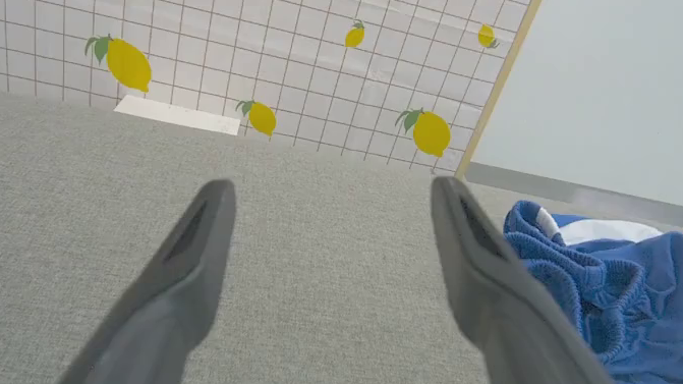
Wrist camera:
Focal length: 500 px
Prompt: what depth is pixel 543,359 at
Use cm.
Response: Roughly 6.9 cm.

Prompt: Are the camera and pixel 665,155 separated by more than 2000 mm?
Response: no

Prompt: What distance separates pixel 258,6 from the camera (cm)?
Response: I'd estimate 83.1 cm.

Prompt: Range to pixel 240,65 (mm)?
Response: Approximately 886 mm.

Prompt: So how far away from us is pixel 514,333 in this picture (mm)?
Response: It's roughly 73 mm from the lens.

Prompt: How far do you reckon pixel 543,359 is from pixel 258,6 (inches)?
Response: roughly 33.7 in

